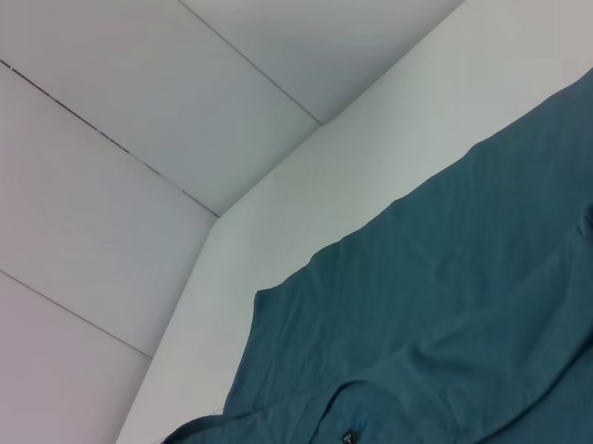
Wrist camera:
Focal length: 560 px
the white wall panels seen at (140, 166) z-depth (millimetres):
1270
farther item, the point at (84, 147) vs the blue shirt seen at (445, 305):
point at (84, 147)
estimated 3D distance, the blue shirt seen at (445, 305) to the white wall panels seen at (140, 166) (millimetres):
964
the point at (246, 319) depth estimate (millimetres):
793
measured depth of the point at (33, 218) (millimetres):
1066
measured depth of the point at (45, 95) (millimetres):
1177
